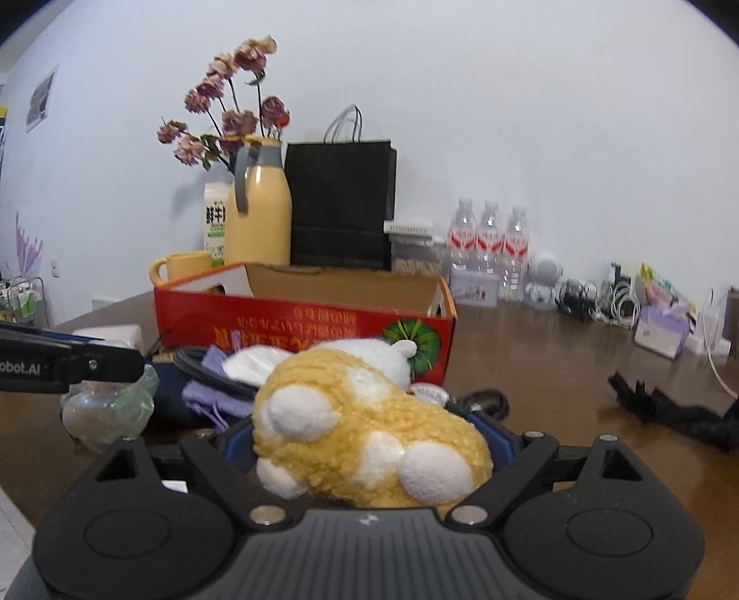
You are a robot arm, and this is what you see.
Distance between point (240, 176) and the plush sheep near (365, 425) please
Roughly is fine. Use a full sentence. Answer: Measured in 3D, the distance from point (240, 176) to the plush sheep near (365, 425) is 0.58 metres.
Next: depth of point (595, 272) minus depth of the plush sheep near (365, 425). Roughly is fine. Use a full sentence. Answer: Measured from the camera, point (595, 272) sits behind the plush sheep near (365, 425) by 0.62 metres.
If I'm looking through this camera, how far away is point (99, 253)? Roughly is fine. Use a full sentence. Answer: The camera sees point (99, 253) at a depth of 1.02 metres.
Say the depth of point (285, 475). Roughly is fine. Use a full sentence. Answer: The photo places point (285, 475) at a depth of 0.10 metres.
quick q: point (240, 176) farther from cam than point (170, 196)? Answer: no
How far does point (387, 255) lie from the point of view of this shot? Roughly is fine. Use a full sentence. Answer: The camera depth at point (387, 255) is 0.71 metres.
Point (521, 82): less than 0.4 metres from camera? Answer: no
